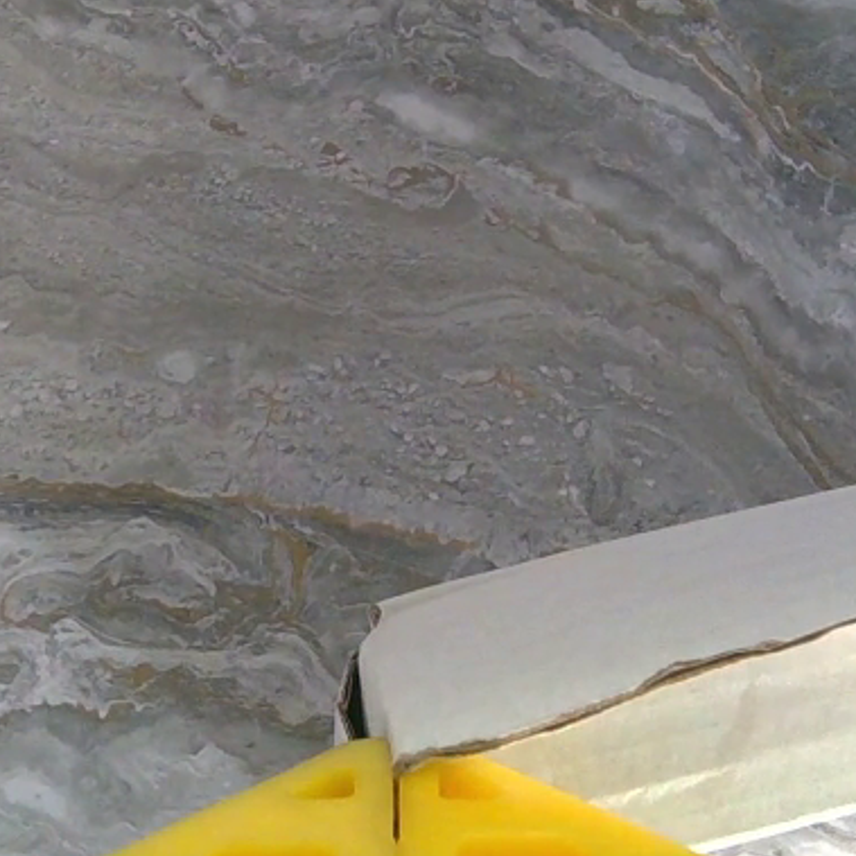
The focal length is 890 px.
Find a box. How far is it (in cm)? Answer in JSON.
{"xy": [730, 680], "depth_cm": 9.5}
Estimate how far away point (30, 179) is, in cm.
26.4
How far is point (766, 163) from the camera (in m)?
0.285
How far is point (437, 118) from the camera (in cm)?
28.2
